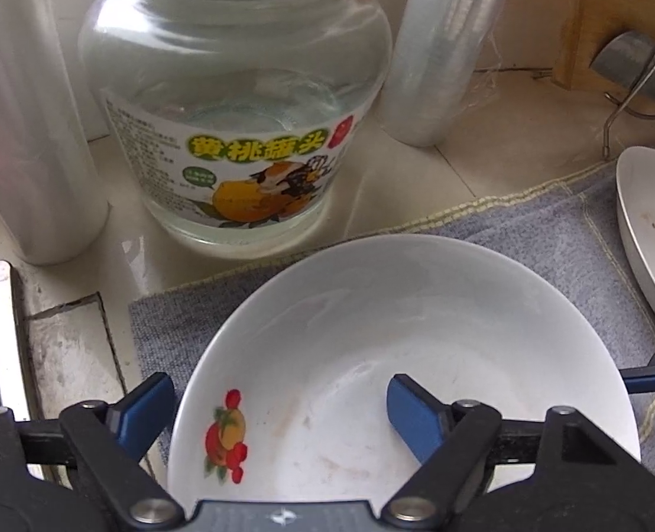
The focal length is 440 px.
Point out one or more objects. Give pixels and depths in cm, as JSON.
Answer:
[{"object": "white fruit-printed ceramic plate", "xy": [383, 329], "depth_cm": 17.3}, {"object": "grey cloth mat", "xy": [513, 229], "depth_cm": 22.4}]

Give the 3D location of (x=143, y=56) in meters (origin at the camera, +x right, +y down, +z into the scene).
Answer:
(-0.052, -0.062, 0.110)

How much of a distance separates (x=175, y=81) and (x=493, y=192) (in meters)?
0.20

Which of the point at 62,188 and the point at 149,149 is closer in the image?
the point at 149,149

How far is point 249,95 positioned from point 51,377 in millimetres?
134

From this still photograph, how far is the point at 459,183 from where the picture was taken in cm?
24.7

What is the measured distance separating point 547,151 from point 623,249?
8.9 cm

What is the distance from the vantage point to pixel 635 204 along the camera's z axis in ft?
0.85

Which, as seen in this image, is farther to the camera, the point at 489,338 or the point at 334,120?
the point at 489,338

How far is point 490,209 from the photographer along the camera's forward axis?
0.757ft

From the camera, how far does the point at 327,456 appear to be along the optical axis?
15.1cm

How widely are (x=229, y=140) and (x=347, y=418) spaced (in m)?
0.11

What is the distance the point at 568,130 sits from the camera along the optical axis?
307 mm

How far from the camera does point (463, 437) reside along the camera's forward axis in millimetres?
86

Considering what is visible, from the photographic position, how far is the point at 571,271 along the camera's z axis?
0.714 ft

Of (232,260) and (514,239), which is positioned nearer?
(232,260)

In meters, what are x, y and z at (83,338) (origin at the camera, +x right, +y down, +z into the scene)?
(-0.101, 0.030, 0.161)

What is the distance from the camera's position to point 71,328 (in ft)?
0.53
